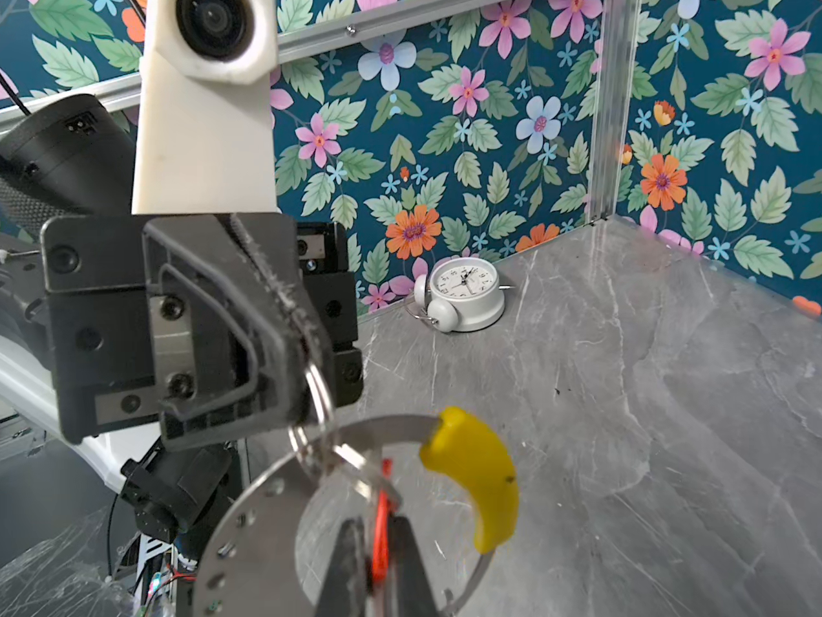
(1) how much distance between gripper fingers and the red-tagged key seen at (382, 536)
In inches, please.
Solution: 0.6
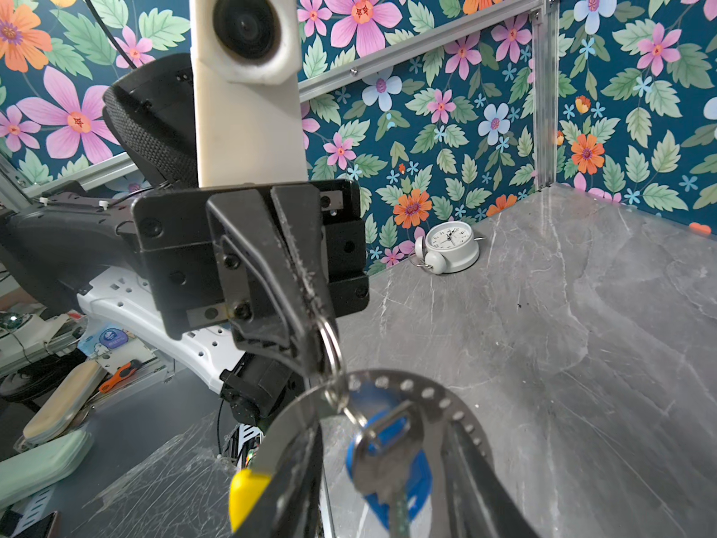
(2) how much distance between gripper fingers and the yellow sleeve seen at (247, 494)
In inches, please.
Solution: 1.6
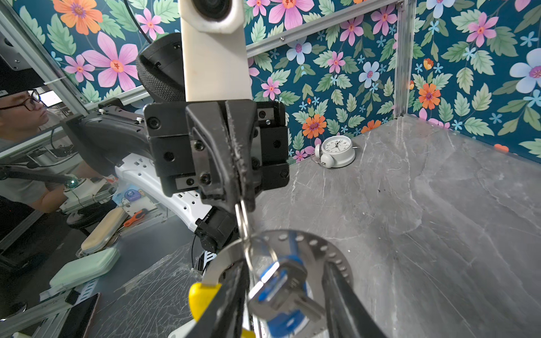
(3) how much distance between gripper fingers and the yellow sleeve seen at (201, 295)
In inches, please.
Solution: 1.5
